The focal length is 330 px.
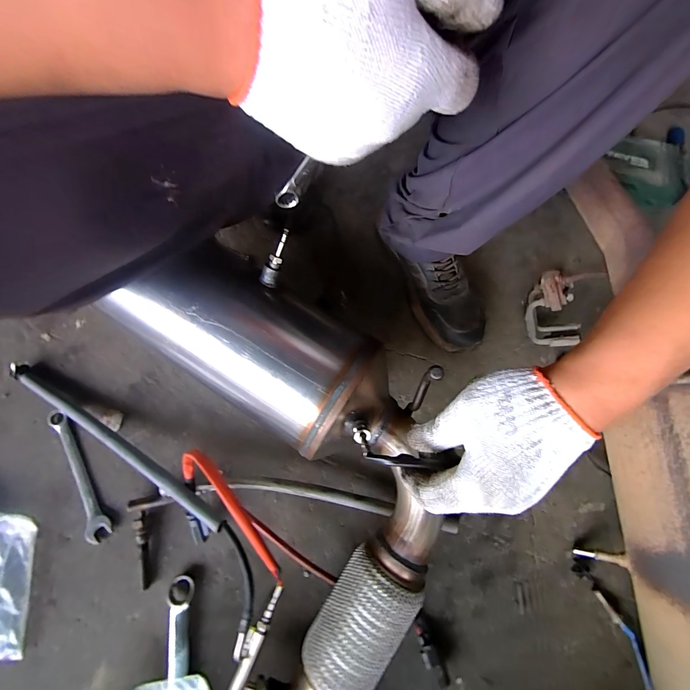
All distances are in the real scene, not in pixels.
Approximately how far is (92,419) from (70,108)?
414 mm

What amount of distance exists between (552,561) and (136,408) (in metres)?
0.61

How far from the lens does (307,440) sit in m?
0.32

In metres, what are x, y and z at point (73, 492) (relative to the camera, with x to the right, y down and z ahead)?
(-0.366, 0.199, 0.442)

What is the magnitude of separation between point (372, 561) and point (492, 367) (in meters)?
0.32

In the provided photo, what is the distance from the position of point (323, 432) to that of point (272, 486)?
160 millimetres

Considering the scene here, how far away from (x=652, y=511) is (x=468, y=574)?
0.22m

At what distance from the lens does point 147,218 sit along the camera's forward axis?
256 millimetres

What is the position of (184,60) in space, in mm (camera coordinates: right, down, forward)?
(-73, -129, 148)

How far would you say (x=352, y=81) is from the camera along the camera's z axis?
0.499 ft

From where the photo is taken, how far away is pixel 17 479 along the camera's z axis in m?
0.44

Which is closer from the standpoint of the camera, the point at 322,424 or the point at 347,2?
the point at 347,2

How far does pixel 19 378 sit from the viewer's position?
474 mm

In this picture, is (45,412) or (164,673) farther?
(45,412)

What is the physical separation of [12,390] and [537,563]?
78.2cm

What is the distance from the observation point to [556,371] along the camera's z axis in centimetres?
21.8

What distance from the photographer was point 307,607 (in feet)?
1.34

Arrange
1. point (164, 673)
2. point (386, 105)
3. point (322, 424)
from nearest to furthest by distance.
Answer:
point (386, 105) → point (322, 424) → point (164, 673)

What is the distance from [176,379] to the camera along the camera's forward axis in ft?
1.63

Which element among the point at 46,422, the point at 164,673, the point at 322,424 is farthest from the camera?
the point at 46,422

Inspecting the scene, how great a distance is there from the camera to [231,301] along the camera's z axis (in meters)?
0.35

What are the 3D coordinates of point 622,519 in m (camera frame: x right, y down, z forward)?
(0.334, 0.210, 0.395)

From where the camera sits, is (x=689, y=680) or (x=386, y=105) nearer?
(x=386, y=105)
